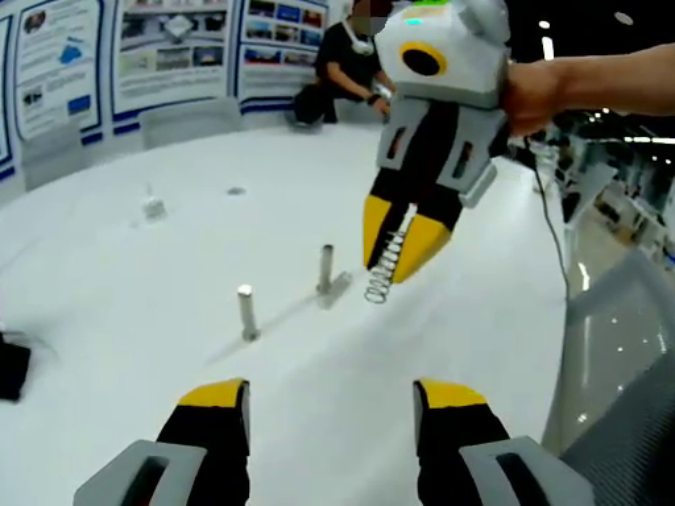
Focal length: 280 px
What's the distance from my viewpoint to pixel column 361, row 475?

~15.2 cm

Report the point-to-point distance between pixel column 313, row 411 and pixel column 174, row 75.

~220.8 cm

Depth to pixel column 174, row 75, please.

~146.0 cm

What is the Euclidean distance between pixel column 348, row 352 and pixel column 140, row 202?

~48.2 cm

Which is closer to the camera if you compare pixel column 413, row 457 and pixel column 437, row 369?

pixel column 413, row 457

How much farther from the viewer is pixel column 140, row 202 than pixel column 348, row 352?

~19.7 cm

